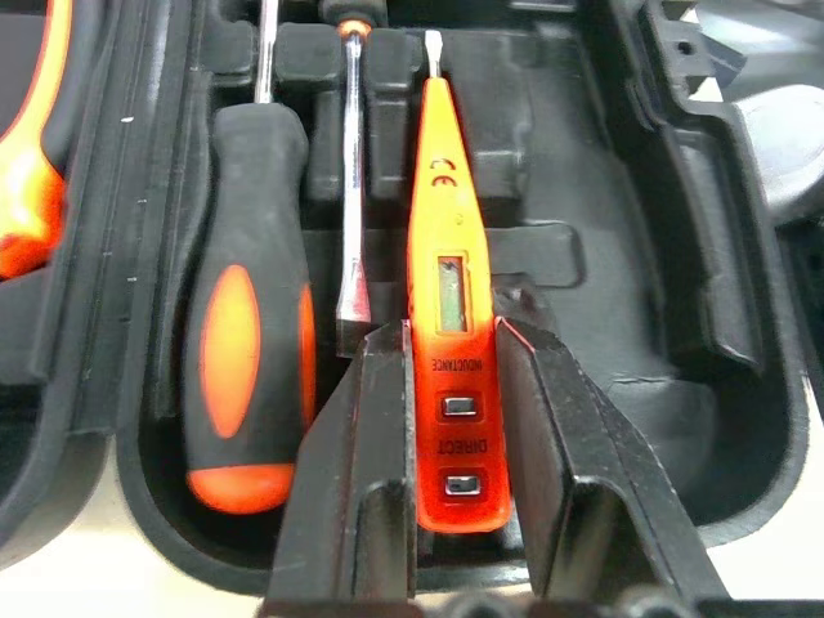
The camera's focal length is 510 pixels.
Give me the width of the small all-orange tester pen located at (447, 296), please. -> 1.6cm
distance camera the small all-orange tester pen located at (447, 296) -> 9.9cm
